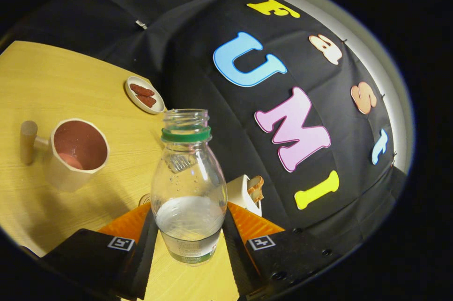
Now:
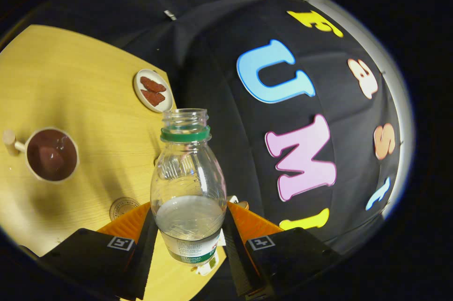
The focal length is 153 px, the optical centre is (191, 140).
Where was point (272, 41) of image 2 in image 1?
[239, 34]
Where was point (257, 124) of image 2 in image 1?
[244, 107]
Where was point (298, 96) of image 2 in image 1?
[273, 75]
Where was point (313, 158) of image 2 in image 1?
[303, 126]
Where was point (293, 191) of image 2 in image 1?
[296, 160]
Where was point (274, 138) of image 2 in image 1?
[263, 116]
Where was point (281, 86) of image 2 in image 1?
[256, 70]
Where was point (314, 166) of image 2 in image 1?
[306, 133]
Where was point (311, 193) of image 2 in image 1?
[313, 158]
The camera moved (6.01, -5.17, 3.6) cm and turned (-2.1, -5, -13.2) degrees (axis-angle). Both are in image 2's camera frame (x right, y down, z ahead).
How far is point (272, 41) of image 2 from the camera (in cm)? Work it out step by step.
Match in image 1: (239, 34)
Lens distortion: too large to triangulate
Depth ≈ 49.4 cm
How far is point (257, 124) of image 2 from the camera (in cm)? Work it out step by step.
Match in image 1: (244, 107)
Lens distortion: too large to triangulate
Depth ≈ 56.5 cm
